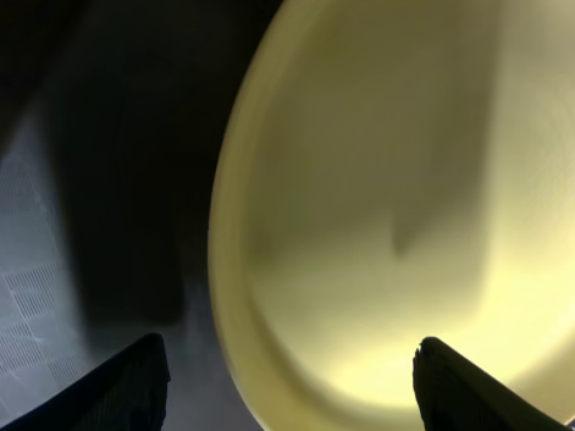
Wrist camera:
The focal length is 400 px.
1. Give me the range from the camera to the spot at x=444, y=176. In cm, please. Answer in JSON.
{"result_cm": 11.5}
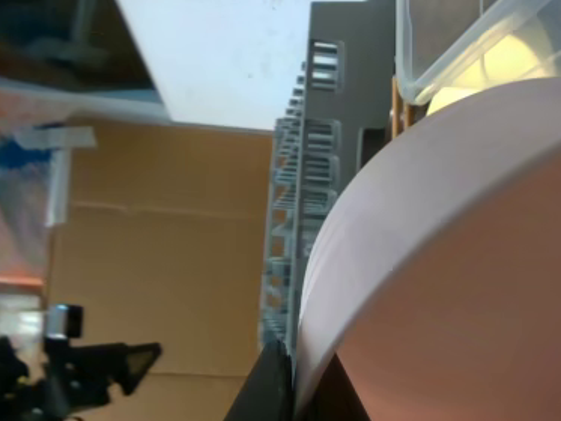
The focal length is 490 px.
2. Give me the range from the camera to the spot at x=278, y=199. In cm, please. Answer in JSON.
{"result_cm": 101.3}
